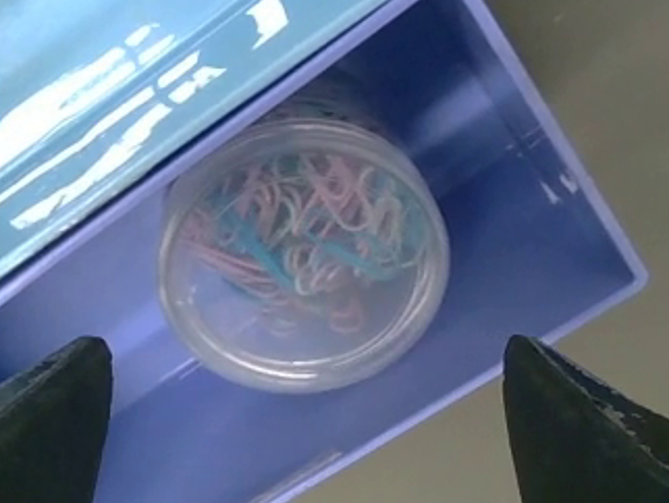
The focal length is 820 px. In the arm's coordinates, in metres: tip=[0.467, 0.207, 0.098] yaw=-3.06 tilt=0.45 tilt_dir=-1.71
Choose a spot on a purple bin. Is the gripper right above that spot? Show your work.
Purple bin: at (208, 454)
Going straight down, the gripper lands at: (293, 282)
Gap right in the picture: about -0.020 m
Gap up in the picture: about -0.049 m
Picture right, in the arm's axes = (cos(yaw), sin(yaw)) = (cos(-3.06), sin(-3.06)) = (-0.997, -0.082)
Picture up, in the arm's axes = (-sin(yaw), cos(yaw)) = (0.082, -0.997)
Move = gap right * picture right + gap up * picture up = -0.020 * (-0.997, -0.082) + (-0.049) * (0.082, -0.997) = (0.016, 0.050) m
New position = tip + move = (0.467, 0.207) + (0.016, 0.050) = (0.483, 0.257) m
Distance to move = sqrt(0.016^2 + 0.050^2) = 0.052 m
Lined up (within 0.02 m)? 0.052 >= 0.02, so no
